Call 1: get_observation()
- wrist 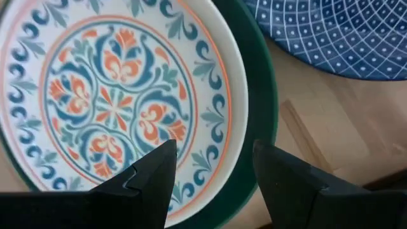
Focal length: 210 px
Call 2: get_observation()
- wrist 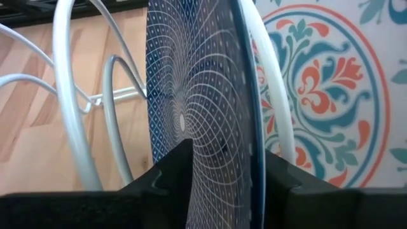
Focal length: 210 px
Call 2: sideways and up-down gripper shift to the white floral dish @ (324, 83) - 55 mm to the right and 32 mm up
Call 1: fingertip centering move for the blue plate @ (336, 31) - 85 mm to the right and 58 mm up
